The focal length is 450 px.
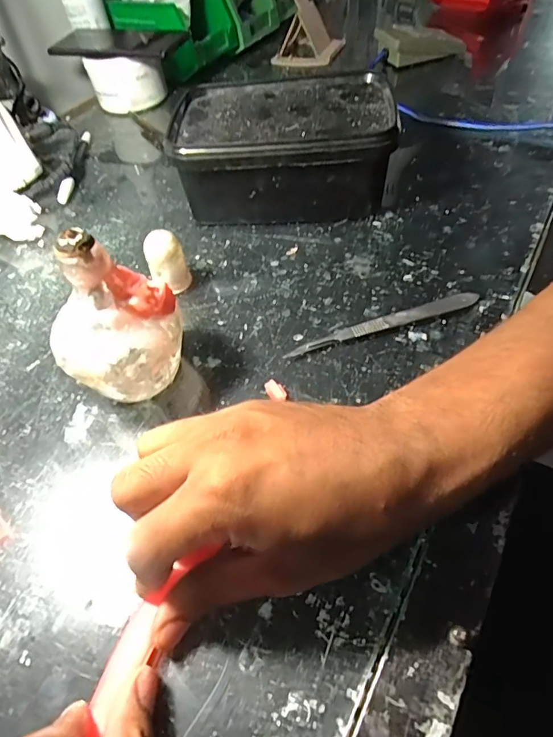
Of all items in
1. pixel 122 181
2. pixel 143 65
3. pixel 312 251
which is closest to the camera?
pixel 312 251

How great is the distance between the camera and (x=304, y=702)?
0.599 feet

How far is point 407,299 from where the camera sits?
1.060 feet

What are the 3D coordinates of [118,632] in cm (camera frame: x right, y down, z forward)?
(-7.3, 12.1, 20.6)

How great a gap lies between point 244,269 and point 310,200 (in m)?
0.08

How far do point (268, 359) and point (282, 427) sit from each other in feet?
0.40

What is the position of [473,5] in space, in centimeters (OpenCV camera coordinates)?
(30.0, -55.3, 68.6)

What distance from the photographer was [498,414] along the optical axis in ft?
0.62

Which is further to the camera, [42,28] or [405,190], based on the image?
[42,28]

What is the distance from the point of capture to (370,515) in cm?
17.0

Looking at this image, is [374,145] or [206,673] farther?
[374,145]

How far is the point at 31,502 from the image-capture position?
25.0 centimetres

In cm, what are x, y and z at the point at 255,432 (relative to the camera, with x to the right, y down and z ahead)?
(-0.8, 2.5, 17.8)

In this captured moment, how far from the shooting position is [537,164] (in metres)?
0.41

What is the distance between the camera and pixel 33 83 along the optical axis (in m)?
0.60

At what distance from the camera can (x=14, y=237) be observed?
40.9 cm

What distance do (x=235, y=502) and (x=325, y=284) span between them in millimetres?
220

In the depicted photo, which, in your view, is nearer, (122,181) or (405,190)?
(405,190)

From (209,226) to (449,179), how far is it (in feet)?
0.74

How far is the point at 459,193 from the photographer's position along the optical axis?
396mm

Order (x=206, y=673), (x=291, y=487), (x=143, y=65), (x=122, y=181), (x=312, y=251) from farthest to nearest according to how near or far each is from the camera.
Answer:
(x=143, y=65) → (x=122, y=181) → (x=312, y=251) → (x=206, y=673) → (x=291, y=487)

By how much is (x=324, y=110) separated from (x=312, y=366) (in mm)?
238

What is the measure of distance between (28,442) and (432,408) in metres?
0.23
